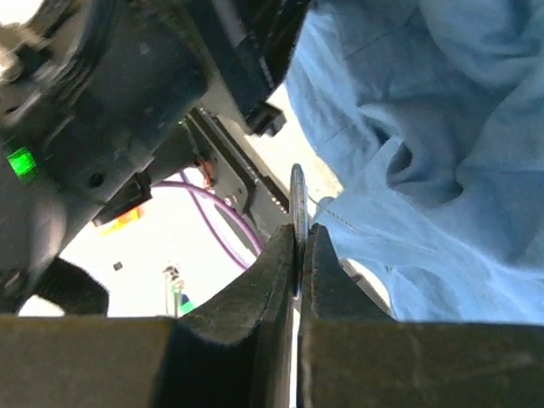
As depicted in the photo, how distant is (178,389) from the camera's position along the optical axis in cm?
3.7

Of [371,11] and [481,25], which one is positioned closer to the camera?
[481,25]

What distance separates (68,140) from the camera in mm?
142

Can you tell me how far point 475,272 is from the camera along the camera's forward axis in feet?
0.758

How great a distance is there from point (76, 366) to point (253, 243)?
1.457 ft

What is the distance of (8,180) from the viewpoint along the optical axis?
0.127 metres

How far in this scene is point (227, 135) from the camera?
434mm

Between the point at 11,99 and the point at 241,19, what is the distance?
0.074m

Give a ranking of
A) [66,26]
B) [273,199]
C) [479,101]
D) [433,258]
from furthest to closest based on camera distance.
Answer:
[273,199]
[433,258]
[479,101]
[66,26]

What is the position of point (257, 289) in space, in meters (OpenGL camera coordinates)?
(-0.003, -0.017, -0.094)

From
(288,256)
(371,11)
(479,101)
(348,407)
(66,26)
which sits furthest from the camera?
(371,11)

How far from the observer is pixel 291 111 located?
0.324 m

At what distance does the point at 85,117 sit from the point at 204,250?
0.547 m

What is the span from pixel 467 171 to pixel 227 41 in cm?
10.5

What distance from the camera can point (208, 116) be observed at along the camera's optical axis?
442 mm

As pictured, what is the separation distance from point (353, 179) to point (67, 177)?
171mm

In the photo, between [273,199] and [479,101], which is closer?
[479,101]

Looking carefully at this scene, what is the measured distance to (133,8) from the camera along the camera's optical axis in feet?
0.471

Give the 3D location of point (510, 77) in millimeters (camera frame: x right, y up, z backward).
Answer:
(90, 48, -162)

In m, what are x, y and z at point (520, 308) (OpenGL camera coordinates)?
(0.126, -0.053, -0.224)

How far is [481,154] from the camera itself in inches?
6.82

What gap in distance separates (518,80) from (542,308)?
0.115m

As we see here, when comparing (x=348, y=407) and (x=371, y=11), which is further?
(x=371, y=11)
